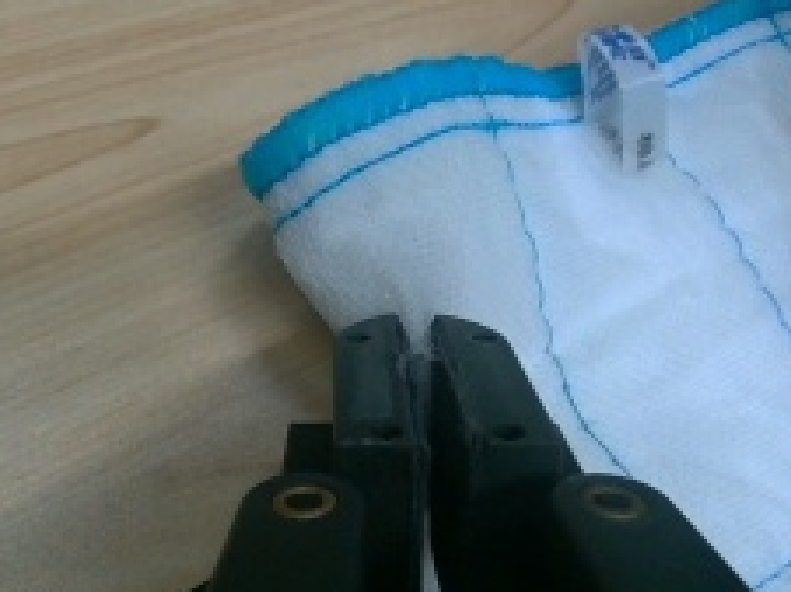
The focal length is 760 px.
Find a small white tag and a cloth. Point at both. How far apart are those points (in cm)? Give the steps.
Small white tag: pixel (617, 71), depth: about 11.7 cm
Cloth: pixel (782, 366), depth: about 12.2 cm
Difference in the image plane: about 5.4 cm
Depth difference = 12.2 - 11.7 = 0.5 cm
Total distance = sqrt(difference in the image plane^2 + depth difference^2) = sqrt(5.4^2 + 0.5^2) = 5.4 cm
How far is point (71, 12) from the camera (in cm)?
13.7
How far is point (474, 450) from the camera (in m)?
0.074
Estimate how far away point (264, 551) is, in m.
0.065
